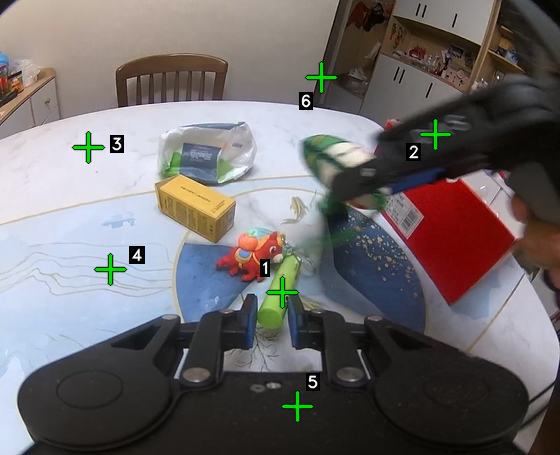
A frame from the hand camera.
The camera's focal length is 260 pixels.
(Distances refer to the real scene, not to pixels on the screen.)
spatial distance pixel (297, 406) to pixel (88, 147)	42.5 cm
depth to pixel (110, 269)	19.0 cm
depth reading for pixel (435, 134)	8.0 cm
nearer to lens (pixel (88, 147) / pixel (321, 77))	pixel (88, 147)
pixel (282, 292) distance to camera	16.0 cm
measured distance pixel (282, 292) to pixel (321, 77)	329.6 cm
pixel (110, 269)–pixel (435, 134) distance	23.9 cm
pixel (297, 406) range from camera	5.0 cm
